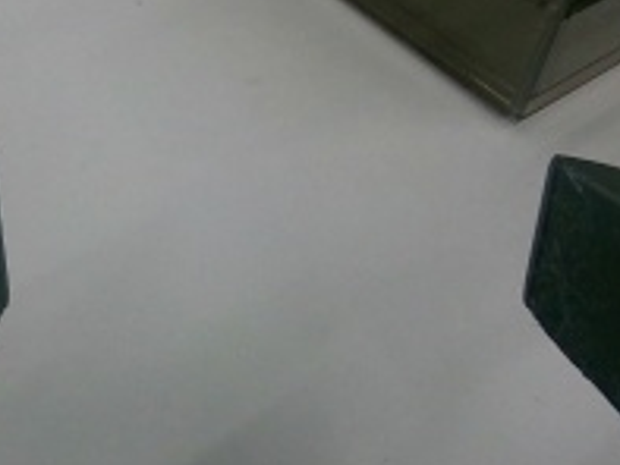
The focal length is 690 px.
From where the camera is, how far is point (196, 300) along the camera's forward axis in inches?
6.06

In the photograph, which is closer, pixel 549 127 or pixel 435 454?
pixel 435 454

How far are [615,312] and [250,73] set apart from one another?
0.139 metres

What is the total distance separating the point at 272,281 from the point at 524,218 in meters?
0.066

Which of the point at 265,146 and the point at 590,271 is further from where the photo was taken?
the point at 265,146

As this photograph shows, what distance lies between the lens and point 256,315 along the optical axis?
153mm

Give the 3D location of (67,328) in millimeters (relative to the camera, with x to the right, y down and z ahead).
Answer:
(-54, 21, 146)

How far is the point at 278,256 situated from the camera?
0.163m

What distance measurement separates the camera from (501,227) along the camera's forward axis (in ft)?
0.575

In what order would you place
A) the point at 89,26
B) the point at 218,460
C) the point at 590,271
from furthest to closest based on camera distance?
the point at 89,26, the point at 218,460, the point at 590,271

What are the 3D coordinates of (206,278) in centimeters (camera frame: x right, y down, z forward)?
(-2.4, 1.1, 15.8)

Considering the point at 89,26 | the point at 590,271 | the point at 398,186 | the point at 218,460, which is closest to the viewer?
the point at 590,271

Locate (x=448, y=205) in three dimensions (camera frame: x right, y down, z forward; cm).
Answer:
(3.4, -0.7, 17.8)

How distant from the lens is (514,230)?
175 mm

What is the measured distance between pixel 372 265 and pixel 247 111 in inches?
2.38

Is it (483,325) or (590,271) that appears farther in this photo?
(483,325)

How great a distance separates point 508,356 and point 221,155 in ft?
0.280

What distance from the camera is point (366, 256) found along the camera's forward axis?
0.166 m

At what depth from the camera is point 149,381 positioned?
0.462 feet

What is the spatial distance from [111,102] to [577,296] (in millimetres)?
140

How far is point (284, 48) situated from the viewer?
212mm

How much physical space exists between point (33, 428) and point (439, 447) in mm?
80

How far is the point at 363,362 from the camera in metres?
0.149
